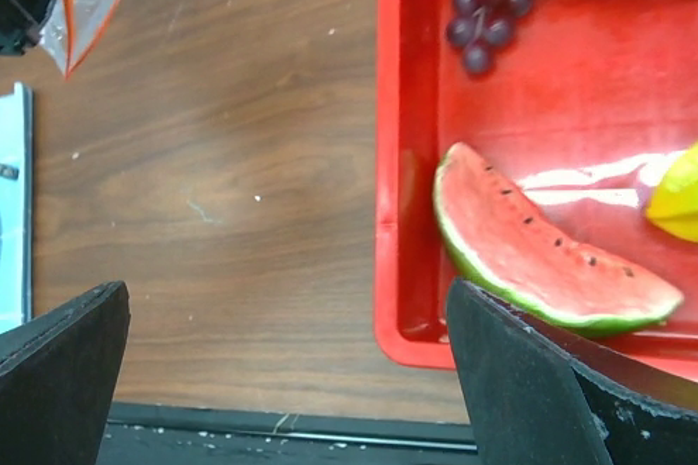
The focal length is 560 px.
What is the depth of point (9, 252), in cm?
55.2
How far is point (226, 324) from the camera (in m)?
0.43
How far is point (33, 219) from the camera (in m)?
0.55
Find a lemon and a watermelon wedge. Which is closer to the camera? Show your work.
Lemon: at (691, 200), depth: about 27.0 cm
Watermelon wedge: at (502, 243), depth: about 31.3 cm
Compare the depths: 27.0 < 31.3
Answer: lemon
